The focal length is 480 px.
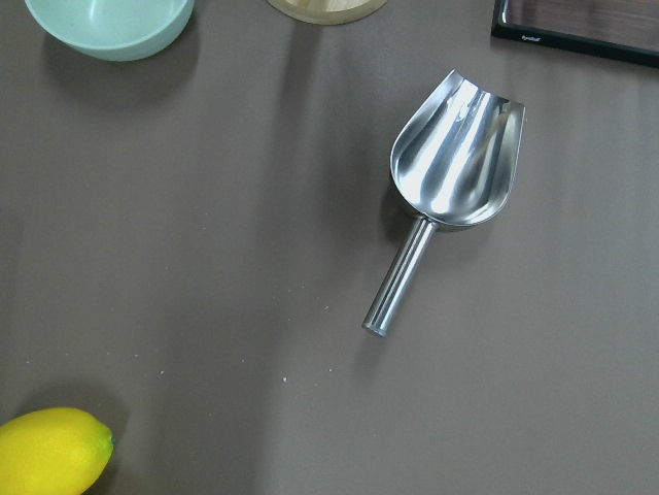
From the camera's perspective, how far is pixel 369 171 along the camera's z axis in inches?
15.97

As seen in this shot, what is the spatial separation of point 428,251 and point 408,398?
0.394 feet

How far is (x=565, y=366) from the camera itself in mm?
385

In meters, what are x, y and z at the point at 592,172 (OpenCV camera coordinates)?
(0.226, -0.063, 0.410)

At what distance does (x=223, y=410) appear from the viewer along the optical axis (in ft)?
1.227

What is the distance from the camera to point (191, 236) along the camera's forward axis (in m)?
0.394

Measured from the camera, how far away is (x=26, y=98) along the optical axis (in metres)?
0.408

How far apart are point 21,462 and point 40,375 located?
8.1 cm

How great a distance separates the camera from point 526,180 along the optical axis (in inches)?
16.04

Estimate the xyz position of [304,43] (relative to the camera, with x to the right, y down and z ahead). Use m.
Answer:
(-0.023, -0.179, 0.422)

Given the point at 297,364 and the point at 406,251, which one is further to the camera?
the point at 297,364

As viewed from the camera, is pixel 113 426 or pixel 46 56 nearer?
pixel 113 426

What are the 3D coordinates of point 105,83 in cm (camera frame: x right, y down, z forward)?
(-19.5, -14.1, 41.1)

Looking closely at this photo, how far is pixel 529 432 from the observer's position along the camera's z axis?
37.7cm

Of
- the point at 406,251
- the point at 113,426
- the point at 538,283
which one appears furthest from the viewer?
the point at 538,283

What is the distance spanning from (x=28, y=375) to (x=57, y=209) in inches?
5.28

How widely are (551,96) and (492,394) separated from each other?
0.262m

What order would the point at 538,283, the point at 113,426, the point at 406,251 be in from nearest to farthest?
the point at 406,251, the point at 113,426, the point at 538,283

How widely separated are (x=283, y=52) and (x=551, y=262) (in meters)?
0.292

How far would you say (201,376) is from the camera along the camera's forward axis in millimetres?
377

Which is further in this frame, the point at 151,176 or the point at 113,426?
the point at 151,176

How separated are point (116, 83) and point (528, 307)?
398 mm

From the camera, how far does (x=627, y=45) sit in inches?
16.28
